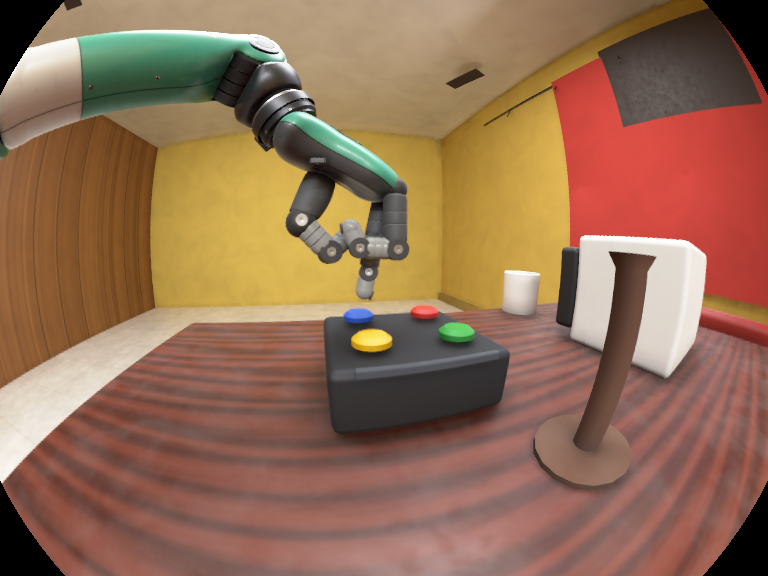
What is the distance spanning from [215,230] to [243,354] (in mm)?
4294

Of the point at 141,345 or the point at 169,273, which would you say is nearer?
the point at 141,345

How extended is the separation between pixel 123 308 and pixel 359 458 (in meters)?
4.620

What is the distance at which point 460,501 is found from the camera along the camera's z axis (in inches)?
4.50

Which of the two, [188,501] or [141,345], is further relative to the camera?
[141,345]

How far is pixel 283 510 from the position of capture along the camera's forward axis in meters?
0.104

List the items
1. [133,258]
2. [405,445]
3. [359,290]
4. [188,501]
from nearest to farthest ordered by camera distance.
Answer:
1. [188,501]
2. [405,445]
3. [359,290]
4. [133,258]

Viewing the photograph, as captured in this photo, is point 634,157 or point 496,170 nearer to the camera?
point 634,157

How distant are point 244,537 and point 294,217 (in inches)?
9.91

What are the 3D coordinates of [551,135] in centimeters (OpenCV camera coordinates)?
(166.2, -151.3, 187.9)

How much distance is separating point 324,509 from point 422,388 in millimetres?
114

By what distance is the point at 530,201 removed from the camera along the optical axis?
2360mm

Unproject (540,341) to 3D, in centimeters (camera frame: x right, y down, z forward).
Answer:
(26.1, 8.9, 37.2)

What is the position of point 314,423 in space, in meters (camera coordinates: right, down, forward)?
(-0.059, 0.116, 0.195)

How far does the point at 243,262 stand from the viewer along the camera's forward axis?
3793mm

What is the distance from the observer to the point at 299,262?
402.0cm

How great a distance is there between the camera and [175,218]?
10.987ft

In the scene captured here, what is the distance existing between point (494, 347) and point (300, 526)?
20.2 centimetres

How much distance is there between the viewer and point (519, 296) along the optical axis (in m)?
0.526

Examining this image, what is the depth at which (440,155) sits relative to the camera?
4280mm

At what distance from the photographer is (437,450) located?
0.164 m

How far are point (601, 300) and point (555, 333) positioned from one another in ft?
0.418

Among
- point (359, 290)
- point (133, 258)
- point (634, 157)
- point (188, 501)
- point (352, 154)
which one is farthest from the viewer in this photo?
point (133, 258)
